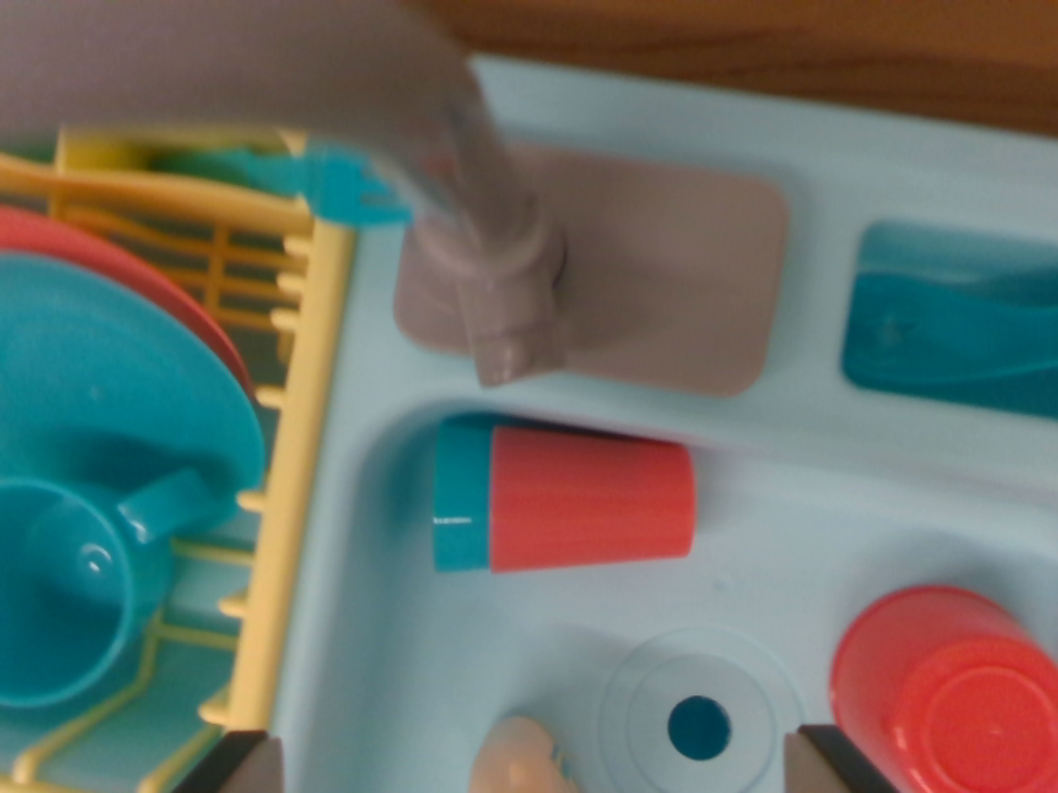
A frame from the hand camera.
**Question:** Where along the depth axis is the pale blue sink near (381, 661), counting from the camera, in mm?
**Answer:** ~288 mm.

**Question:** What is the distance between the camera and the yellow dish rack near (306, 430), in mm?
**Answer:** ~234 mm.

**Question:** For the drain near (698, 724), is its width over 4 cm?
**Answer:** Nope.

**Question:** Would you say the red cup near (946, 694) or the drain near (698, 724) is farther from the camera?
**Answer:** The drain.

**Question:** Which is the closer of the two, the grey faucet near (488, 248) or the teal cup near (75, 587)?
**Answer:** The grey faucet.

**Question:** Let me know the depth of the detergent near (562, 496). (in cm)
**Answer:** ~26 cm.

